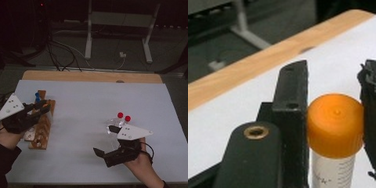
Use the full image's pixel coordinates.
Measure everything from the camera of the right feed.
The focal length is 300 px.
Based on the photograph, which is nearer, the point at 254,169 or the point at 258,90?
the point at 254,169

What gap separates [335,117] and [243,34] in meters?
1.92

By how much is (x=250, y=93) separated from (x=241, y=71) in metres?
0.10

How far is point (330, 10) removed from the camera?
162.7 cm

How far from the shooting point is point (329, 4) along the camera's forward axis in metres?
1.61

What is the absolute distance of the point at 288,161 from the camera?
81 millimetres

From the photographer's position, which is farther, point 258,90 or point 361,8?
point 361,8

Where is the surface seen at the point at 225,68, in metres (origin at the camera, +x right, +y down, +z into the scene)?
(-0.108, -0.050, 0.585)

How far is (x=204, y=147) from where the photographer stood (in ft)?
1.31

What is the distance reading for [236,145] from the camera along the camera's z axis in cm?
6.9

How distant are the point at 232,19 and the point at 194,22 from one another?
288 millimetres

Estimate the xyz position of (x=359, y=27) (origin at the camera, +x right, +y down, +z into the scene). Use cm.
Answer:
(17.1, -14.7, 63.7)

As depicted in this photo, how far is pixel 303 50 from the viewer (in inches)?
24.07

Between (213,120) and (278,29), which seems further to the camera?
(278,29)

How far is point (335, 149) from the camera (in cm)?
8.7

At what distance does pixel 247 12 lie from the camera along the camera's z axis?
92.23 inches

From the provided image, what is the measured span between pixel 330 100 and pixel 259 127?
28mm
